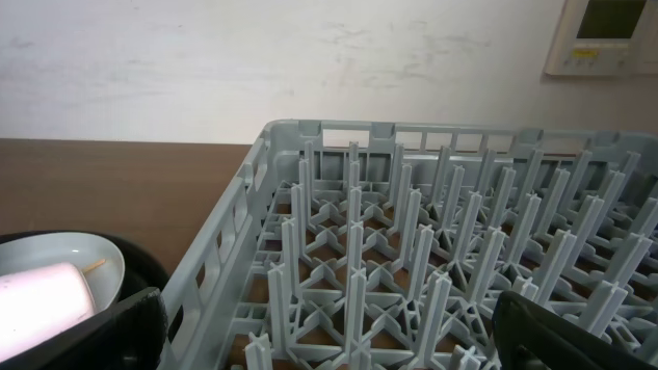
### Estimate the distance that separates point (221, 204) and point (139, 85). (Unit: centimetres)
Best guess: 43.9 centimetres.

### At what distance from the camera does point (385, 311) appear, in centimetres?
Depth: 27.5 centimetres.

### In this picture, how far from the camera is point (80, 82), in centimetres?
It's roughly 58.1 centimetres from the lens.

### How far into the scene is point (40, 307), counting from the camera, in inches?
I'd say 9.4 inches.

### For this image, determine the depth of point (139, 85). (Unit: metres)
Close to 0.582 metres.

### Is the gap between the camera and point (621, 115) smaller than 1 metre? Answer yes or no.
yes

